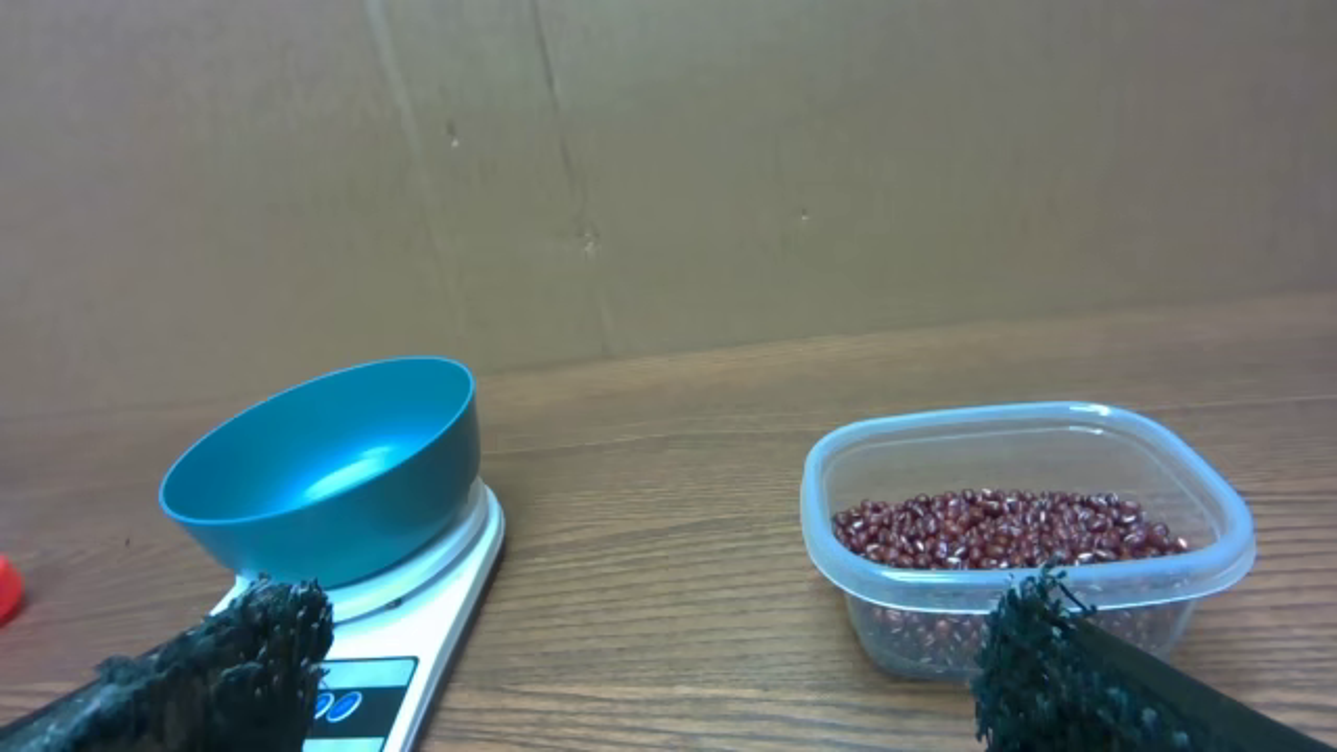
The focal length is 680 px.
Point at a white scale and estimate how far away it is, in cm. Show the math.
Pixel: (406, 608)
Endpoints: (337, 589), (458, 646)
Span in pixels = sqrt((458 - 337)^2 + (646 - 589)^2) = 134 px
Physical span: about 7.0 cm
Depth = focal length * physical span / span in pixels = 680 * 7.0 / 134 = 35.5 cm
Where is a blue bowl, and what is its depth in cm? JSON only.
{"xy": [356, 498], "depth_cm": 31.4}
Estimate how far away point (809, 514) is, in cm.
28.2
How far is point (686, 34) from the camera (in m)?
0.527
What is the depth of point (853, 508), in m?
0.335
